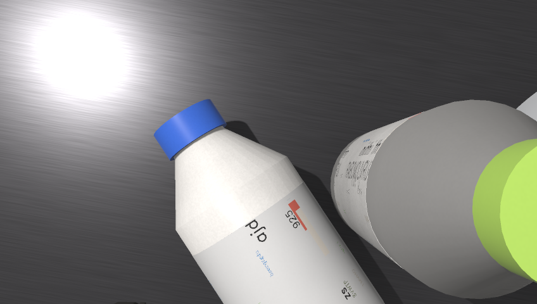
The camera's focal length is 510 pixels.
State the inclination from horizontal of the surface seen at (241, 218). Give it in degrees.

2 degrees

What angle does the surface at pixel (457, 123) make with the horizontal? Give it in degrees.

65 degrees

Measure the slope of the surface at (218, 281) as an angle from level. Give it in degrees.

52 degrees

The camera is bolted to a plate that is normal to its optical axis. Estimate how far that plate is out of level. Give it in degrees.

2 degrees

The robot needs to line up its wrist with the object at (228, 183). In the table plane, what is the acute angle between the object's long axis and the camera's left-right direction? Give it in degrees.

56 degrees

